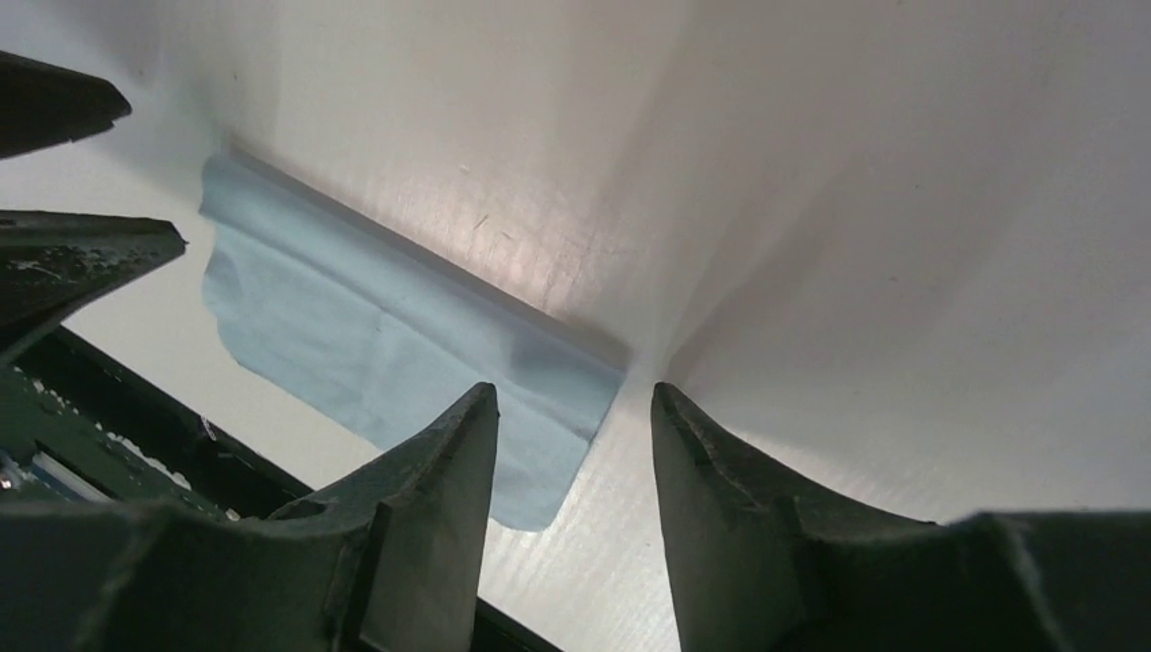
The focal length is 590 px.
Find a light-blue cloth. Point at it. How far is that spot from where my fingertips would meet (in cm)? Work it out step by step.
Where the fingertips would meet: at (573, 393), depth ~ 14.9 cm
Light-blue cloth: at (353, 322), depth ~ 18.0 cm
Ahead = object depth - fingertip depth = 18.0 - 14.9 = 3.1 cm
Right of the fingertips ~ -6.8 cm
Down from the fingertips ~ -1.8 cm
Total distance = sqrt(ahead**2 + right**2 + down**2) = sqrt(3.1**2 + (-6.8)**2 + (-1.8)**2) = 7.7 cm
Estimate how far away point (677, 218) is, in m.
0.133
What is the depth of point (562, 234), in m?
0.144
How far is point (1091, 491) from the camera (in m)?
0.122
